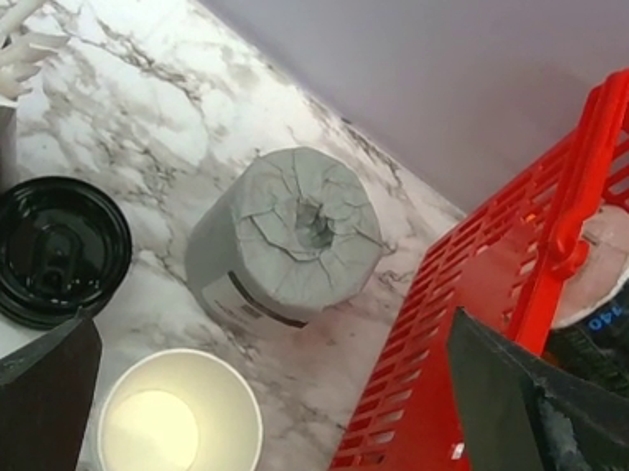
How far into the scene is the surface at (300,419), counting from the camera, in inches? The surface at (300,419) sits about 19.1in away.
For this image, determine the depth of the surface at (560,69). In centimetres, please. I'd estimate 45.4cm.
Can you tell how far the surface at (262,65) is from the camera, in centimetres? Depth: 57.4cm.
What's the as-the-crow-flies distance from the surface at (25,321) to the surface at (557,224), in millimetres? 316mm or so.
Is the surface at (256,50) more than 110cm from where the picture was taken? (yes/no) no
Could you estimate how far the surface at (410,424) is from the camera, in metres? Around 0.376m.
